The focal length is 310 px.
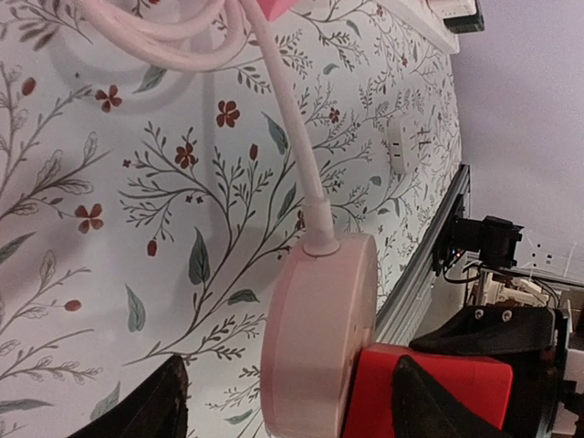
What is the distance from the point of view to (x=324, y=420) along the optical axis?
0.091 meters

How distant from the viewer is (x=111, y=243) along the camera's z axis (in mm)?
129

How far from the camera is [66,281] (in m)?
0.113

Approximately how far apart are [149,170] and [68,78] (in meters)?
0.059

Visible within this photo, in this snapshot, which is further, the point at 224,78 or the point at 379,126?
the point at 379,126

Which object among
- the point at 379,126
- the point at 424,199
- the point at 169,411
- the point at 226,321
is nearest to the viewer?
the point at 169,411

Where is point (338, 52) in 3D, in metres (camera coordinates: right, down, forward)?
(0.041, -0.136, 0.236)

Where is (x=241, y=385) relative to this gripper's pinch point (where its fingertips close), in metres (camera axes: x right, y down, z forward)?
(-0.035, 0.072, 0.109)

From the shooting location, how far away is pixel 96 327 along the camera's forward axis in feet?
0.410

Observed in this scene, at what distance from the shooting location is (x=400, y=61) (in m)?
0.327

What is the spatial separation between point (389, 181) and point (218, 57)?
0.234 meters

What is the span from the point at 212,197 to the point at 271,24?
121 mm

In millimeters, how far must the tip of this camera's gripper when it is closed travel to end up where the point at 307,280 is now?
33

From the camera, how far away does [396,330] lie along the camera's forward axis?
416 millimetres

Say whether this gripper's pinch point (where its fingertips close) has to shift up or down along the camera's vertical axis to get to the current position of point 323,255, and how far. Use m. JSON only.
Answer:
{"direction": "up", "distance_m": 0.038}

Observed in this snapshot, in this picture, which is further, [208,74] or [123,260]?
[208,74]

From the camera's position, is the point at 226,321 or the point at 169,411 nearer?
the point at 169,411

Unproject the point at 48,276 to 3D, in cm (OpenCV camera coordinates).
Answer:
(-10.6, 2.7, 10.7)

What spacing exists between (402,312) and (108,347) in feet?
1.301

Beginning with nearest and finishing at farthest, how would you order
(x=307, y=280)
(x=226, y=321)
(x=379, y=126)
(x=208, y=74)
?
(x=307, y=280) → (x=208, y=74) → (x=226, y=321) → (x=379, y=126)

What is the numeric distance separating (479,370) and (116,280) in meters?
0.159

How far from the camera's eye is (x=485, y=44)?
1.592 feet

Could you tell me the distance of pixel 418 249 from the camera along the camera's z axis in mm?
436

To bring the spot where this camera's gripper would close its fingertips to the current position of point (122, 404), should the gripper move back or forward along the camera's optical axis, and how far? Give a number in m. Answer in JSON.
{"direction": "back", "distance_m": 0.032}

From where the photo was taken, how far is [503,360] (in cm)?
11.7

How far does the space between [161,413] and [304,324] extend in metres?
0.053

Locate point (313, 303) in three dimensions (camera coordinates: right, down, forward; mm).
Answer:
(8, 29, 100)
